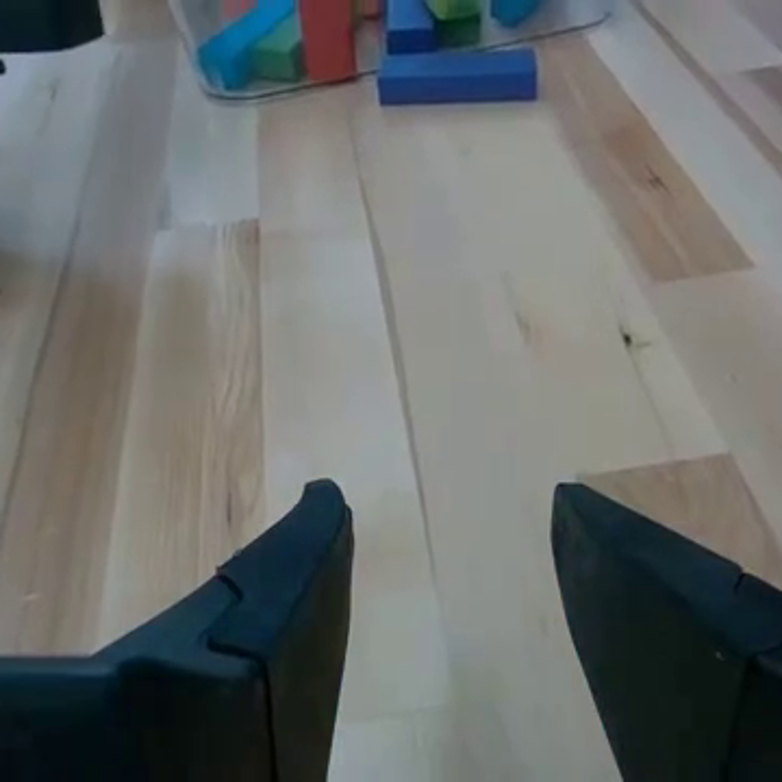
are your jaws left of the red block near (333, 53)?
nope
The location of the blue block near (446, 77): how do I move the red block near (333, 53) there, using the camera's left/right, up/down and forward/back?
0.055 metres right; 0.021 metres down; 0.019 metres back
